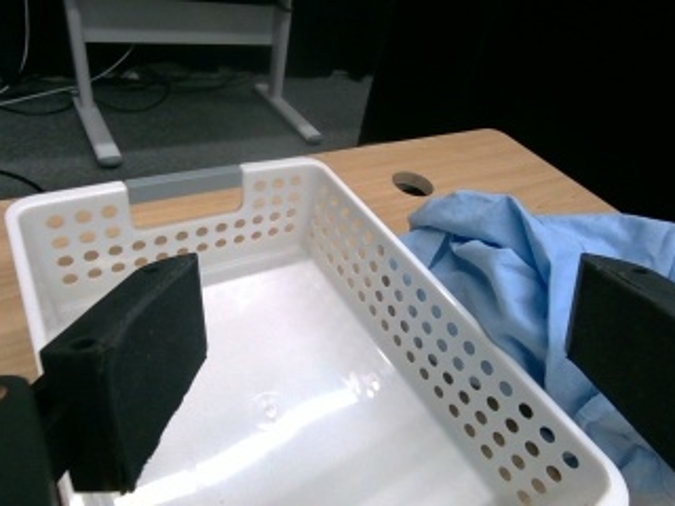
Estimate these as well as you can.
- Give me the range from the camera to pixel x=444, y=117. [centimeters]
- 125.7 cm
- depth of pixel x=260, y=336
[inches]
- 12.8 in
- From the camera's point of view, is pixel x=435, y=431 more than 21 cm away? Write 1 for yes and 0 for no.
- 1
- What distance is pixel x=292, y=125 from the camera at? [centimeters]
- 185.1 cm
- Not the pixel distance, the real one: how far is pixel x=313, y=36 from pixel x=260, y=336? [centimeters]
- 217.7 cm
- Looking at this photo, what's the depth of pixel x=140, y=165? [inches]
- 57.6 in
